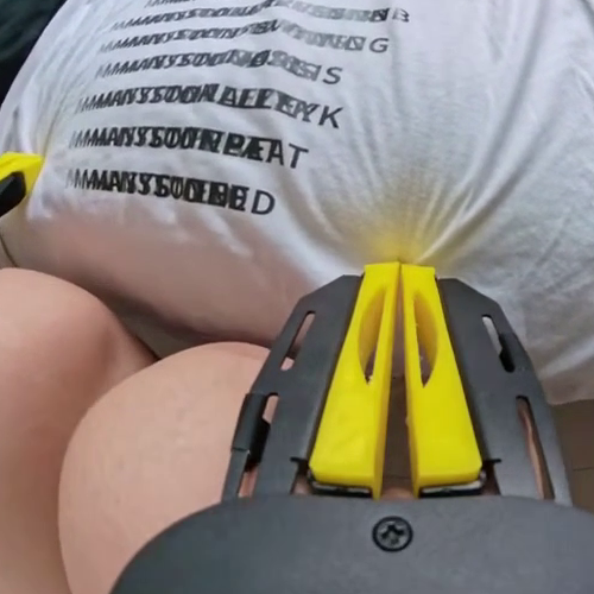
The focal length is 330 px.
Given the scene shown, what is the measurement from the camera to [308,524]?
49 mm

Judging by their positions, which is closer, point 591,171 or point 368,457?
point 368,457

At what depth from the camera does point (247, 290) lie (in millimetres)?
198

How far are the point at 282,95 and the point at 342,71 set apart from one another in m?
0.037

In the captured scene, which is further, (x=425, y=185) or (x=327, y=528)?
(x=425, y=185)

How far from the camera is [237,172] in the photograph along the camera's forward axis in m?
0.175

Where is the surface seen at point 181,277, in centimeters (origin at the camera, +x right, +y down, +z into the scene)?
(-7.4, -1.2, 21.2)

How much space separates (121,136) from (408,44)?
0.188 metres

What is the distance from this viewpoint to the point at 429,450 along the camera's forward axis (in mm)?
60

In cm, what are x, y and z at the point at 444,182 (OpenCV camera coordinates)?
(7.1, -5.8, 14.6)

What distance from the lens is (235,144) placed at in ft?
0.571

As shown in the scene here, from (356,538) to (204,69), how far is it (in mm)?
235

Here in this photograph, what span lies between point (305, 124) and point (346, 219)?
57 mm

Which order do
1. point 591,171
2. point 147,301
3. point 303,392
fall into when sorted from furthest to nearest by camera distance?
point 147,301 → point 591,171 → point 303,392

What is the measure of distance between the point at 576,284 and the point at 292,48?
218 millimetres

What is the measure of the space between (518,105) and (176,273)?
0.745ft

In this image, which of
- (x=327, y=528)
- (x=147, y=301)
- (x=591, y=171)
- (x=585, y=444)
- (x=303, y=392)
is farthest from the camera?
(x=585, y=444)

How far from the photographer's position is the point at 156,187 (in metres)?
0.191

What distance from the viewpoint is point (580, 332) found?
0.143 metres

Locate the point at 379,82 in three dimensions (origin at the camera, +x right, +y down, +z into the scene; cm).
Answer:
(3.8, -11.8, 15.7)

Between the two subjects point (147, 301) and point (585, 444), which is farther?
point (585, 444)

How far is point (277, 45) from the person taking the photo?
0.173 meters

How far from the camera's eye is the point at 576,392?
0.547 feet
